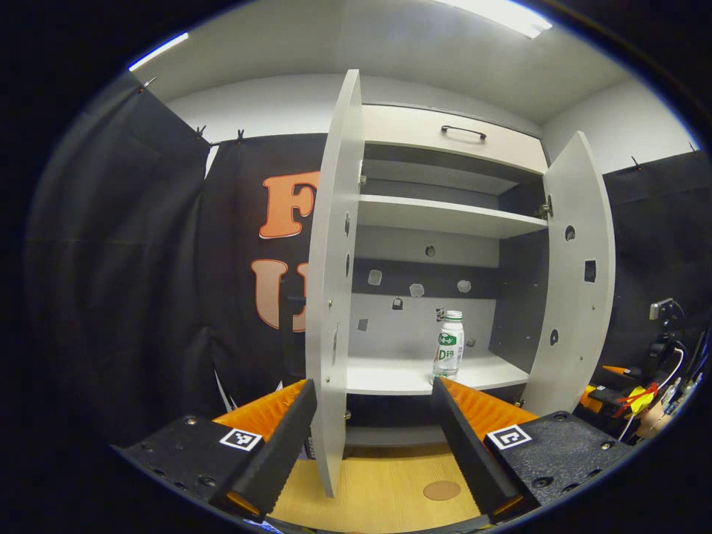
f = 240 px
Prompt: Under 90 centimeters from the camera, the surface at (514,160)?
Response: yes

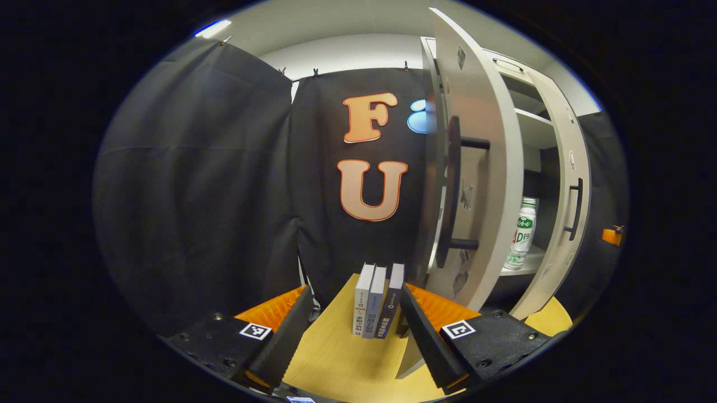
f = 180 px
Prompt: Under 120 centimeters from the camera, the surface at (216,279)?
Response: yes

